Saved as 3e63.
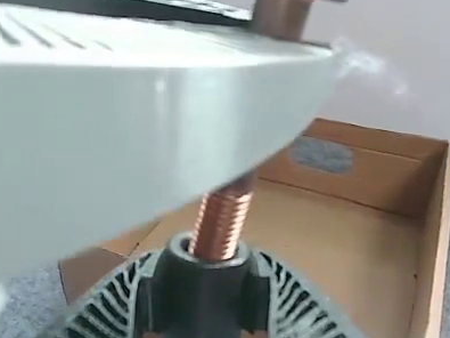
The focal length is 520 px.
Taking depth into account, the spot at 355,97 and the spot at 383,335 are 230mm apart.
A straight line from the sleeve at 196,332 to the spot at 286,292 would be 21mm long.
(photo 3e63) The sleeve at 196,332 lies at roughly 110mm from the camera.
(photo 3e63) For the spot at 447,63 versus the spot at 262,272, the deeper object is the spot at 447,63.
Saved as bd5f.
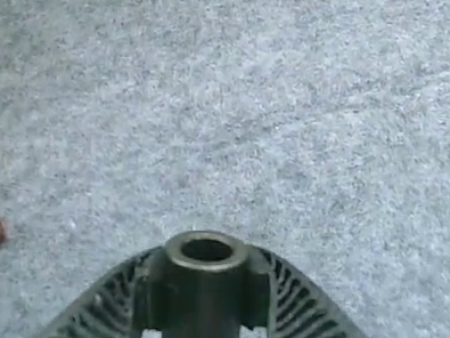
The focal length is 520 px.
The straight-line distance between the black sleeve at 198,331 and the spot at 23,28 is 189mm.
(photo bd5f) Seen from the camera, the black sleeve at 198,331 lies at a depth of 113mm.
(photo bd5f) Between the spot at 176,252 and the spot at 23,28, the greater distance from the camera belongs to the spot at 23,28.
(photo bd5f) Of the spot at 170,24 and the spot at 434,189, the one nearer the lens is the spot at 434,189.
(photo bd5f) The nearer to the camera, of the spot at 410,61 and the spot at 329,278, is the spot at 329,278.
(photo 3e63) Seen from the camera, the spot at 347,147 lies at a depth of 373mm.
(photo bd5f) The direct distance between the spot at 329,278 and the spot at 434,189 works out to 52mm.
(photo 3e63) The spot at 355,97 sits 454mm from the camera.
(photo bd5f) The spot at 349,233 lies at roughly 185mm from the camera.
